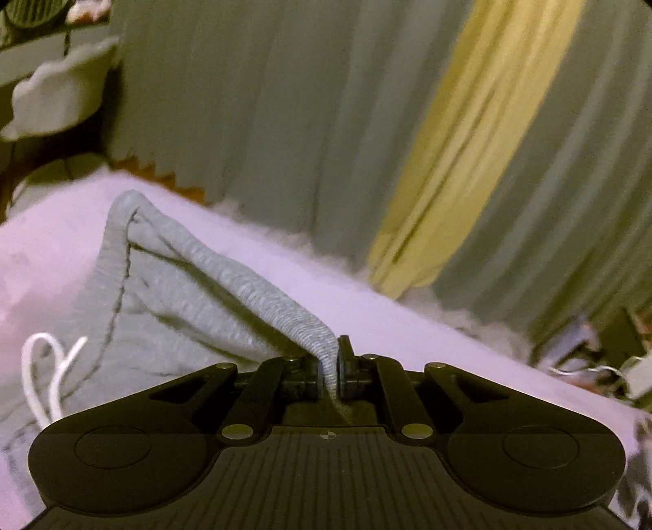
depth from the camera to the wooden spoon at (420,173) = no wooden spoon visible
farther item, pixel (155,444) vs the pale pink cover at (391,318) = the pale pink cover at (391,318)
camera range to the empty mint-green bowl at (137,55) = no empty mint-green bowl in view
